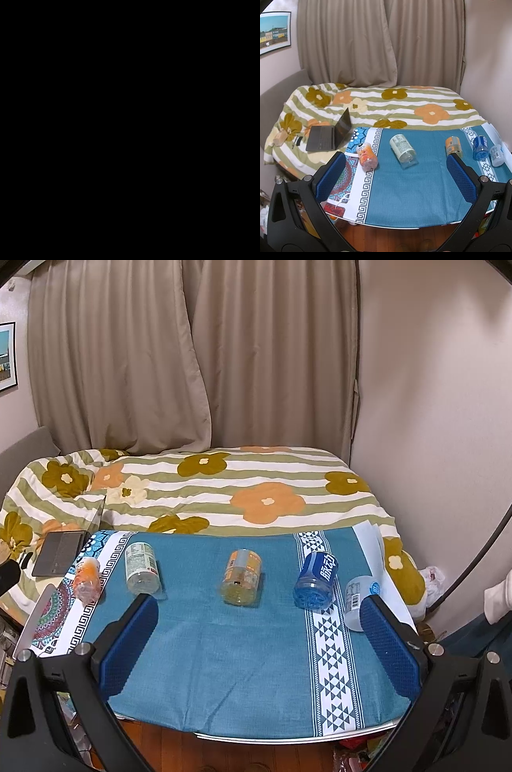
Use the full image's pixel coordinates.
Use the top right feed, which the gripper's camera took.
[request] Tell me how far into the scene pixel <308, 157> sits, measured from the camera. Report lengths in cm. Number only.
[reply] 64.8
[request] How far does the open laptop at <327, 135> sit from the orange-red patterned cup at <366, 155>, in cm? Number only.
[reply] 58.2
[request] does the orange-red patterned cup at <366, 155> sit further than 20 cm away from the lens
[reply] Yes.
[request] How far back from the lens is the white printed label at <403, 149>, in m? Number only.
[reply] 0.375
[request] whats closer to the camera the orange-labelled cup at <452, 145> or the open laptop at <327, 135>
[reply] orange-labelled cup
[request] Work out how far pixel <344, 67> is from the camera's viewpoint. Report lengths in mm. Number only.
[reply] 1370
